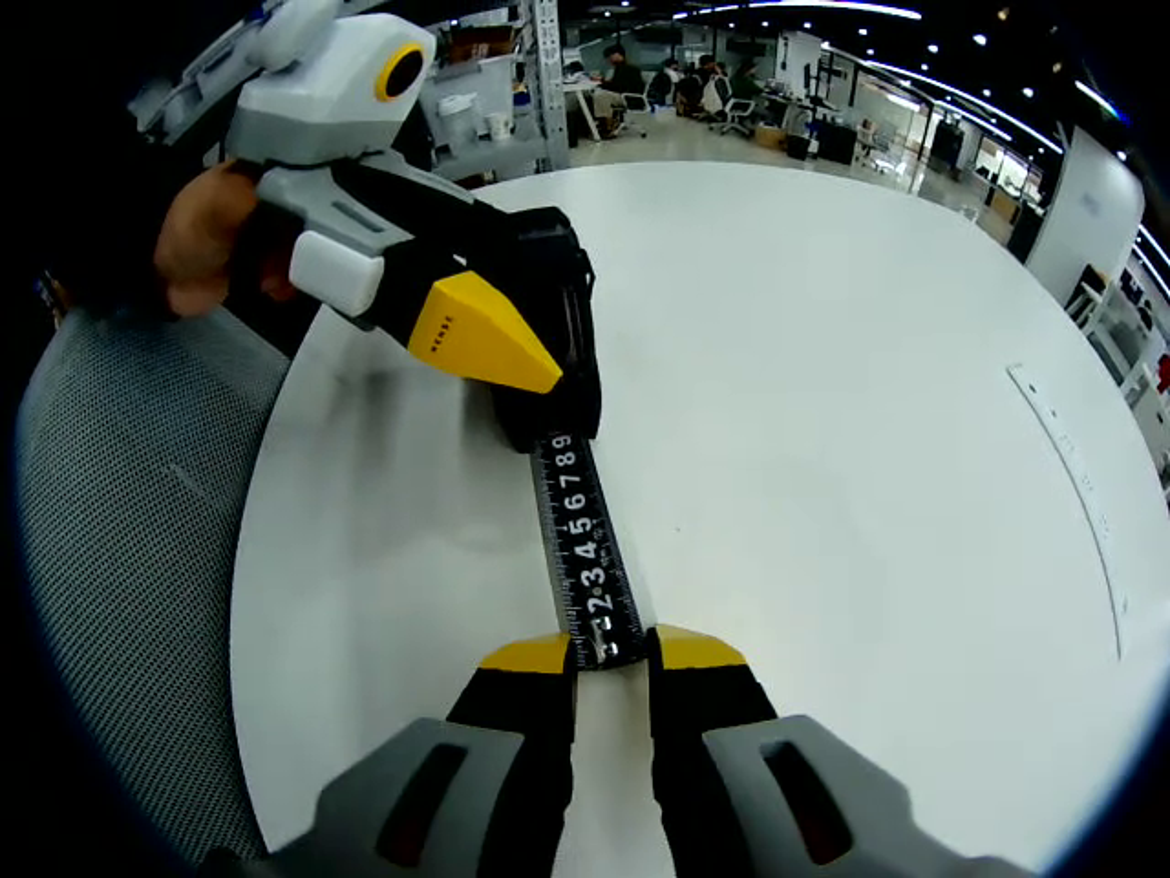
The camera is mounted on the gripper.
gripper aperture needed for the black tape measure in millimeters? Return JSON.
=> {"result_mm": 24}
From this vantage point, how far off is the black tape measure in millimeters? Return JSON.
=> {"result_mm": 122}
